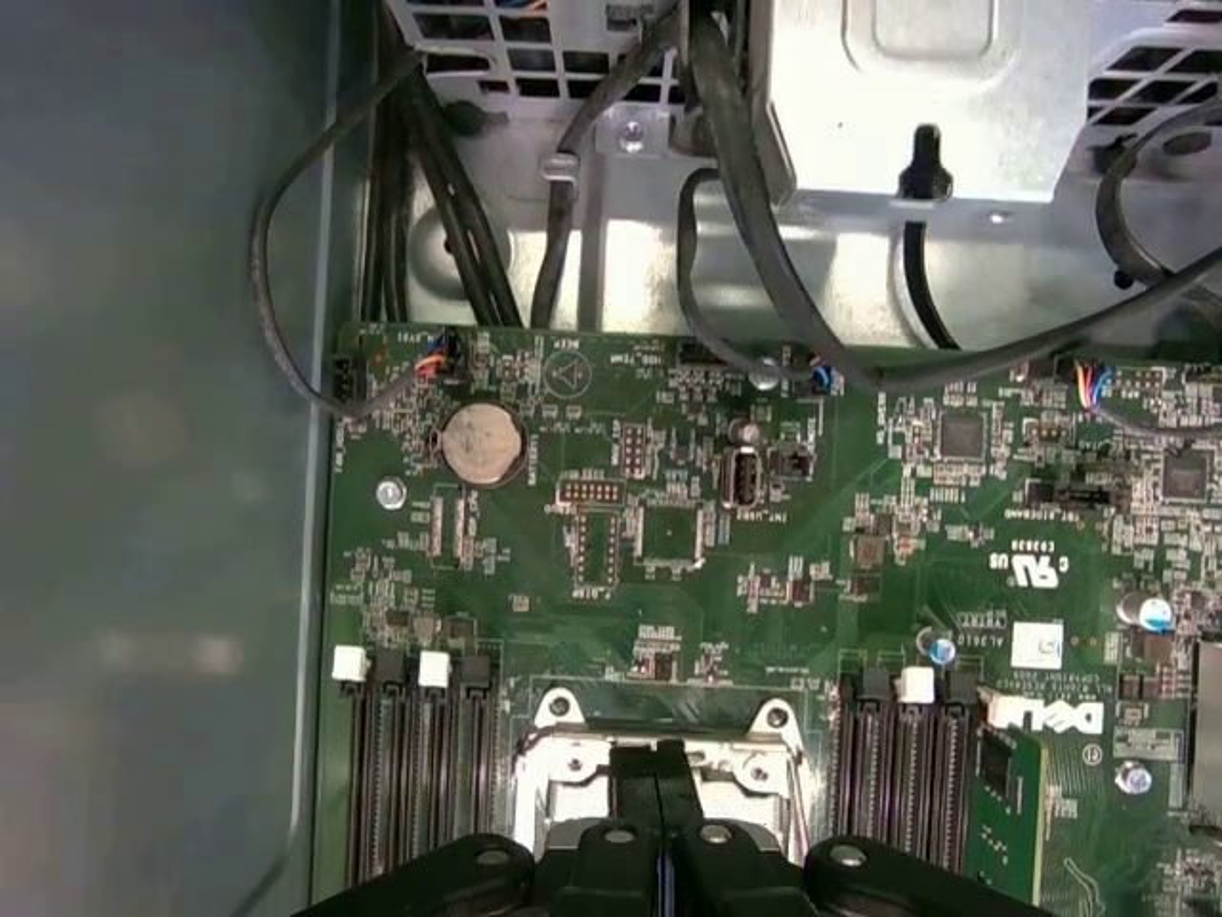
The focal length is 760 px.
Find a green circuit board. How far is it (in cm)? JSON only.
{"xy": [669, 535], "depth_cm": 19.5}
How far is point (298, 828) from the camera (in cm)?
18.9
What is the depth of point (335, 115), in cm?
18.9
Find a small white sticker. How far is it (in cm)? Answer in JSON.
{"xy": [1037, 640], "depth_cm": 19.4}
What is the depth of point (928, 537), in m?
0.19
